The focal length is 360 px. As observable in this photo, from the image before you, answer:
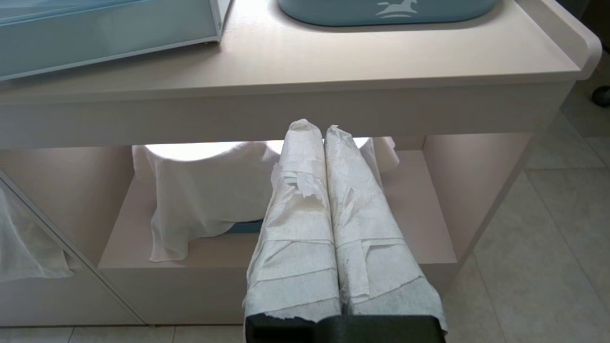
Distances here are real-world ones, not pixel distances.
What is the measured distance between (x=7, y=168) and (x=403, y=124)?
2.052 ft

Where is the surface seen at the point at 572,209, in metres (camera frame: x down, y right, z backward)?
(0.138, 0.971, -1.367)

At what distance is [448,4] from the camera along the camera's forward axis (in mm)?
498

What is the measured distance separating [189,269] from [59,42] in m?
0.540

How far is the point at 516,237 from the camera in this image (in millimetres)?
1295

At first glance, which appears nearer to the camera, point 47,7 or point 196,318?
point 47,7

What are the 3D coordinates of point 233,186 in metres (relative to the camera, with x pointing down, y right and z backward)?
(0.030, -0.146, -0.748)

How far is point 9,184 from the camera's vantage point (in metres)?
0.592

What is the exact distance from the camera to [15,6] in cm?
48.5

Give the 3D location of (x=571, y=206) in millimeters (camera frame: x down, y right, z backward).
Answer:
(129, 974, -1374)

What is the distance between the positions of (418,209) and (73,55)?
76.5 cm

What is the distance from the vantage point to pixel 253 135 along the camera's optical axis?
1.661 feet

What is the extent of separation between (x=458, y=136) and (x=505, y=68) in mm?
359

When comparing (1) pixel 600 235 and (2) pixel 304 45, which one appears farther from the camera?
(1) pixel 600 235

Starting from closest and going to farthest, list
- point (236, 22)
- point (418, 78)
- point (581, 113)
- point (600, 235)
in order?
point (418, 78)
point (236, 22)
point (600, 235)
point (581, 113)

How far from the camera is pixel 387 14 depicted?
50.7cm

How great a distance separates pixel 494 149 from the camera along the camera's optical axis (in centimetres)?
63.5

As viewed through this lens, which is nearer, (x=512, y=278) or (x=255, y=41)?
(x=255, y=41)

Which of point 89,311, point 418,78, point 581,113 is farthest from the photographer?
point 581,113

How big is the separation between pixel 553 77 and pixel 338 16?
27.9cm

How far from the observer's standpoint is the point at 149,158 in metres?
0.747

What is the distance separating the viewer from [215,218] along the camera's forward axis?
31.53 inches

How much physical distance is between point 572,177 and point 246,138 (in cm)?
146.5
